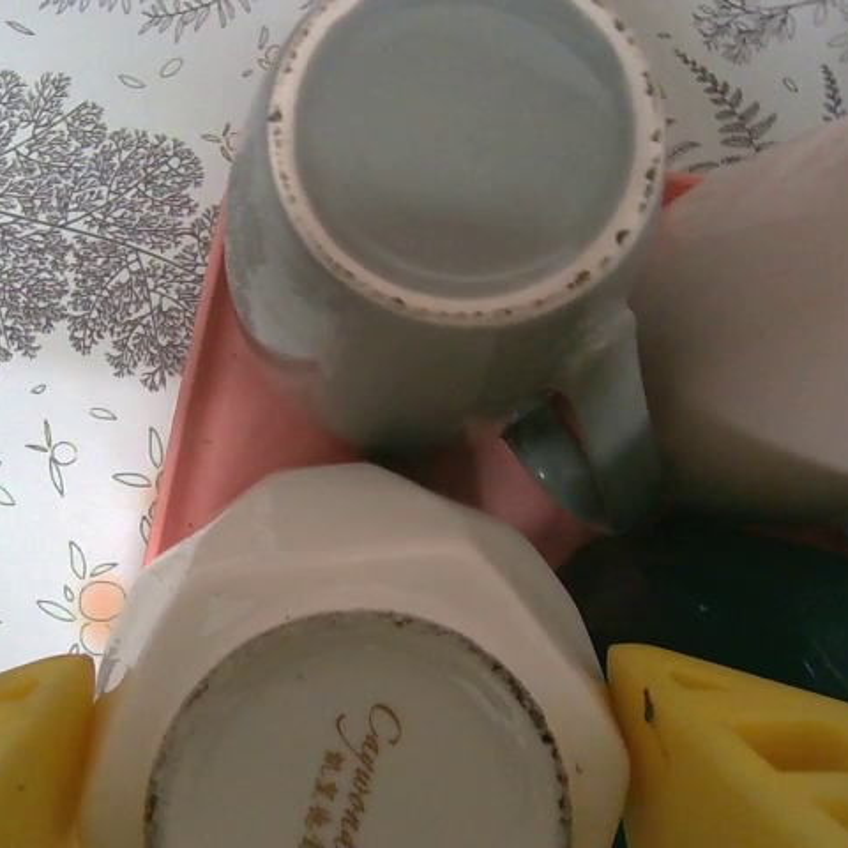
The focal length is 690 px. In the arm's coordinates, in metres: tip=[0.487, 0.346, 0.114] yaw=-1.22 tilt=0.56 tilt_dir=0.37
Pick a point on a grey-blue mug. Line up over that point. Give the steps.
Grey-blue mug: at (460, 159)
Spot straight below the gripper: (349, 686)
Gap right in the picture ≈ 0.016 m
Gap up in the picture ≈ 0.069 m
Picture right, in the arm's axes = (cos(yaw), sin(yaw)) = (cos(-1.22), sin(-1.22)) = (0.344, -0.939)
Picture up, in the arm's axes = (-sin(yaw), cos(yaw)) = (0.939, 0.344)
Move = gap right × picture right + gap up × picture up = 0.016 × (0.344, -0.939) + 0.069 × (0.939, 0.344) = (0.070, 0.009) m
New position = tip + move = (0.487, 0.346) + (0.070, 0.009) = (0.557, 0.355) m
Distance to move = √(0.070² + 0.009²) = 0.071 m
Lined up before moving (within 0.02 m)? 0.071 ≥ 0.02, so no
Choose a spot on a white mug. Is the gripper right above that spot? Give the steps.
White mug: at (336, 583)
Spot straight below the gripper: (349, 686)
Gap right in the picture ≈ -0.001 m
Gap up in the picture ≈ 0.016 m
Picture right, in the arm's axes = (cos(yaw), sin(yaw)) = (cos(-1.22), sin(-1.22)) = (0.344, -0.939)
Picture up, in the arm's axes = (-sin(yaw), cos(yaw)) = (0.939, 0.344)
Move = gap right × picture right + gap up × picture up = -0.001 × (0.344, -0.939) + 0.016 × (0.939, 0.344) = (0.015, 0.006) m
New position = tip + move = (0.487, 0.346) + (0.015, 0.006) = (0.502, 0.352) m
Distance to move = √(0.015² + 0.006²) = 0.016 m
Lined up (within 0.02 m)? 0.016 < 0.02, so yes
